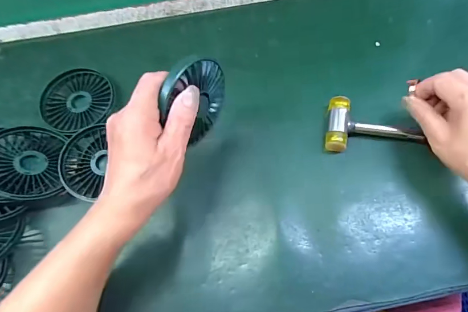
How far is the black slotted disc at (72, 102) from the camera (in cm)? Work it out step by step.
Opposite edges: (39, 100), (114, 100)
Real size ≈ 9.2 cm
Size in pixels = 114 − 39 = 75 px
Focal length ≈ 320 px
Distance from the camera = focal length × real size / size in pixels = 320 × 9.2 / 75 = 39.3 cm
